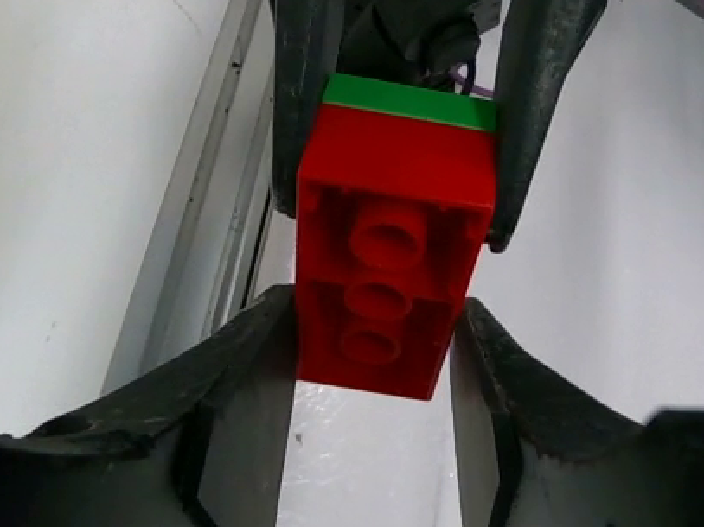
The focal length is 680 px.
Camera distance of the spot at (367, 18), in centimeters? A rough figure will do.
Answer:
40
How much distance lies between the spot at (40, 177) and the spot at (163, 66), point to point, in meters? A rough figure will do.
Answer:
0.11
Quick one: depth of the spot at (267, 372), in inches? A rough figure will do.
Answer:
5
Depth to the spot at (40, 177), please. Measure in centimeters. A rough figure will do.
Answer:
39
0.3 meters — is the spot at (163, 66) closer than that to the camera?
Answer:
nope
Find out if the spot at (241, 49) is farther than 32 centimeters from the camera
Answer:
yep
